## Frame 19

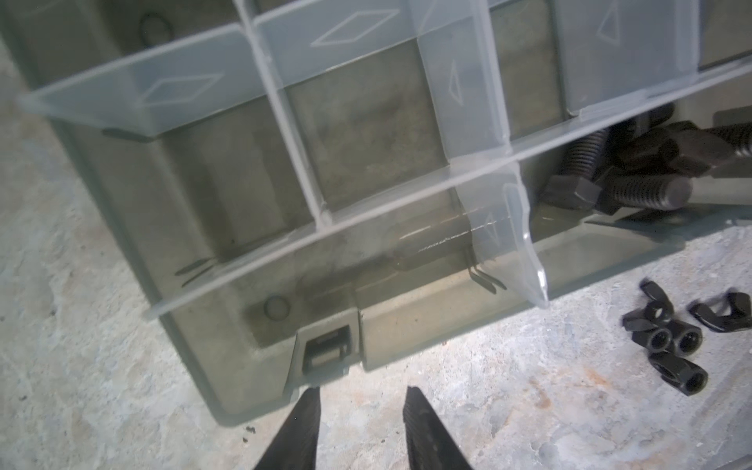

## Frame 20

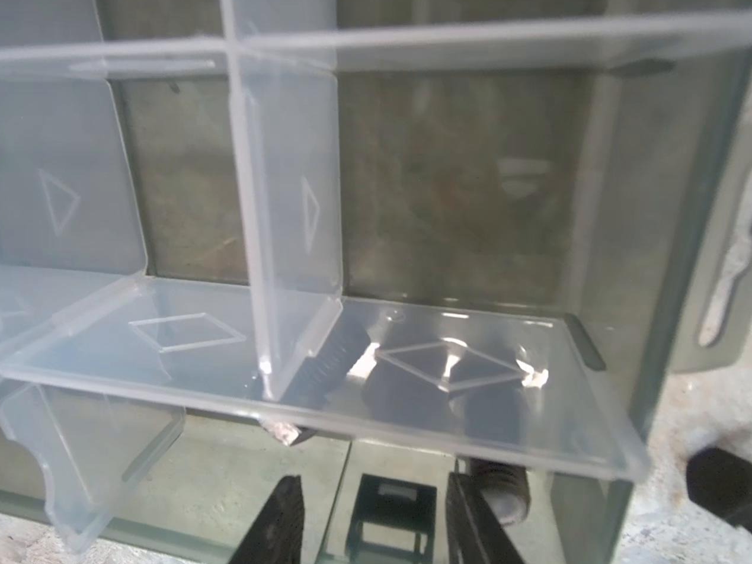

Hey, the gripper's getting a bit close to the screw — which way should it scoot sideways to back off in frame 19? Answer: Left
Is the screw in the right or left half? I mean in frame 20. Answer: Right
